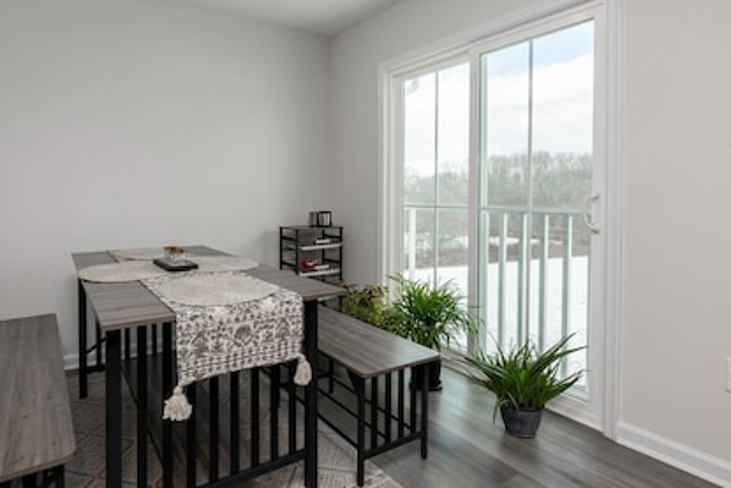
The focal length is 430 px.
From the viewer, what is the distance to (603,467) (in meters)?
2.00

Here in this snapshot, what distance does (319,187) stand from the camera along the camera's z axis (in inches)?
151

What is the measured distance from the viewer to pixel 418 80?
3165 millimetres

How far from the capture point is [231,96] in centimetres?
321

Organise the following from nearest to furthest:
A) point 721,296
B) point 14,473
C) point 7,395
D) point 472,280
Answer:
point 14,473, point 7,395, point 721,296, point 472,280

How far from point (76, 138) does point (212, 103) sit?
97cm

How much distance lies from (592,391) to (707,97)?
4.55ft

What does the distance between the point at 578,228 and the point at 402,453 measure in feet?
4.51

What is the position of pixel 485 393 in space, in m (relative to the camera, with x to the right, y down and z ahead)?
(0.65, 0.82, 2.64)

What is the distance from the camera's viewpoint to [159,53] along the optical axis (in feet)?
9.25

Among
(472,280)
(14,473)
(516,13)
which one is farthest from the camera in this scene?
(472,280)

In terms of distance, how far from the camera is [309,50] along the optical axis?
363 cm

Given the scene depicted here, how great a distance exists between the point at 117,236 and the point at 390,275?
1.93 metres

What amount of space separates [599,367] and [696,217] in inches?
31.5

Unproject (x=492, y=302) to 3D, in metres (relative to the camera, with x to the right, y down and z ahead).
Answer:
(0.73, 0.33, 2.74)

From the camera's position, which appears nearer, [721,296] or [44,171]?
[721,296]

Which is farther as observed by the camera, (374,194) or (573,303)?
(374,194)

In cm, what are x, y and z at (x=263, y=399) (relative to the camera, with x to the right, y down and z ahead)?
(-57, 82, 238)

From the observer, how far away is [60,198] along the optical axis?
255cm

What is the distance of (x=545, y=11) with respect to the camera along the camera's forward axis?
221cm

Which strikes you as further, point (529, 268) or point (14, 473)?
point (529, 268)

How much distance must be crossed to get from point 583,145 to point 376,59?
68.1 inches

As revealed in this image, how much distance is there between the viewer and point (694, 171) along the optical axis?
6.18 ft
